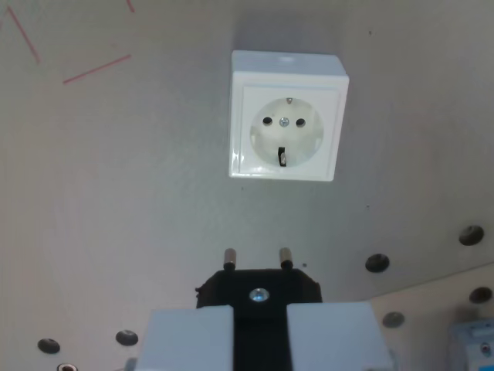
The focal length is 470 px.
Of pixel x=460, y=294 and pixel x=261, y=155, pixel x=261, y=155 is higher.
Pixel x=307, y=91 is 53 millimetres above the table.
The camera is 287 millimetres above the table.
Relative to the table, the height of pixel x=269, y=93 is 53 millimetres.
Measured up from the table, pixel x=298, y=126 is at 35 millimetres.
